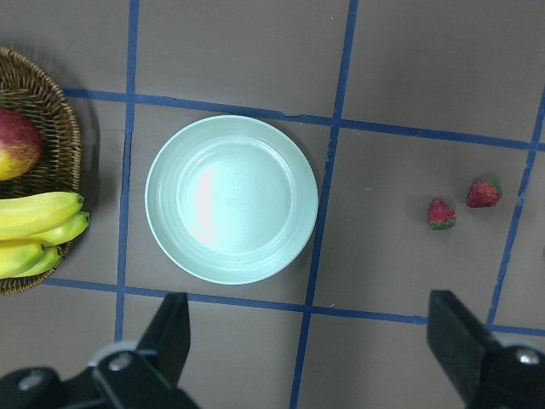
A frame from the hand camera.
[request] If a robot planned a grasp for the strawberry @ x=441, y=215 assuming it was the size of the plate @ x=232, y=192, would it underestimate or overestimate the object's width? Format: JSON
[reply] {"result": "overestimate"}
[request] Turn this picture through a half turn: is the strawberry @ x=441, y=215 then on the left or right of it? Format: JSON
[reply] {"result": "left"}
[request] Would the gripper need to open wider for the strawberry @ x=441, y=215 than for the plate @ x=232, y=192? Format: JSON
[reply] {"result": "no"}
